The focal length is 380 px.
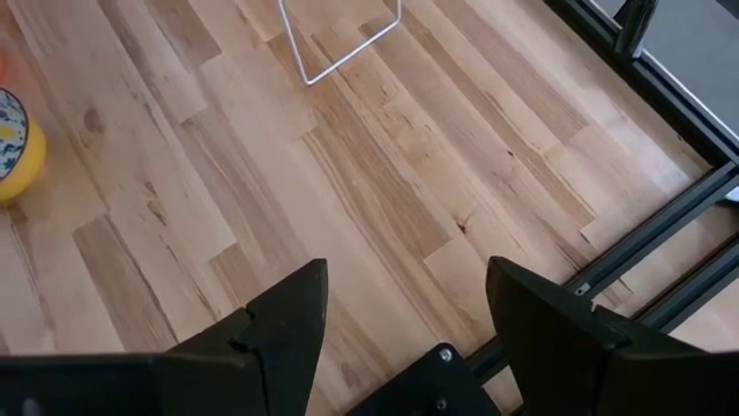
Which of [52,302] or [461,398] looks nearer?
[461,398]

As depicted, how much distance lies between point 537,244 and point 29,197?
1.635 ft

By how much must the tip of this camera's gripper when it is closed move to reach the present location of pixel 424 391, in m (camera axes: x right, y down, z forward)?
(0.026, 0.123, 0.182)

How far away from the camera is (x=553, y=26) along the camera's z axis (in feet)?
1.31

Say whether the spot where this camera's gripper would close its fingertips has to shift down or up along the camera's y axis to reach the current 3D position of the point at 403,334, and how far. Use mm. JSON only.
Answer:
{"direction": "down", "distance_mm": 90}

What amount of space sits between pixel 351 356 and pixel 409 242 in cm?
11.2

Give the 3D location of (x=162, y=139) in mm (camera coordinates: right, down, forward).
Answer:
(-221, -72, 383)

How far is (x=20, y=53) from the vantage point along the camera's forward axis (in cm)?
41.7

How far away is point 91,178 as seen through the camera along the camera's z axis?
0.38m

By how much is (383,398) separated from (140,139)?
34.5cm

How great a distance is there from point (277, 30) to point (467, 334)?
368mm

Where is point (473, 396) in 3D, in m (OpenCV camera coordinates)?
(0.075, 0.145, 0.288)

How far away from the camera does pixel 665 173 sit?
353 millimetres

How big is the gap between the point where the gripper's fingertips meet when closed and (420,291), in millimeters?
234

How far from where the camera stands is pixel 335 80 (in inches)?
15.42

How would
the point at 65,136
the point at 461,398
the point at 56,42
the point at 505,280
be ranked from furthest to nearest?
the point at 56,42 → the point at 65,136 → the point at 461,398 → the point at 505,280

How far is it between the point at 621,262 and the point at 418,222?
177 mm

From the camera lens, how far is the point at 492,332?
323 millimetres

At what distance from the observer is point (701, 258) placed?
332 mm

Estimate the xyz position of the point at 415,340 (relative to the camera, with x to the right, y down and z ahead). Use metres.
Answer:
(0.033, 0.113, 0.324)

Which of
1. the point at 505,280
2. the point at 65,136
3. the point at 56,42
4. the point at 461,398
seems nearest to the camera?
the point at 505,280

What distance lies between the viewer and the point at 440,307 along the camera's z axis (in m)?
0.33

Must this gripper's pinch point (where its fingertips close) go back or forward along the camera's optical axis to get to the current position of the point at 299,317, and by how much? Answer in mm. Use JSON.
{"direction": "back", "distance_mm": 32}

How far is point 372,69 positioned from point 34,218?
370 mm

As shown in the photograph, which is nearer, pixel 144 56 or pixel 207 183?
pixel 207 183

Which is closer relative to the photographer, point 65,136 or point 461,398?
point 461,398

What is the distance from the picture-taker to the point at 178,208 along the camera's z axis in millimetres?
363
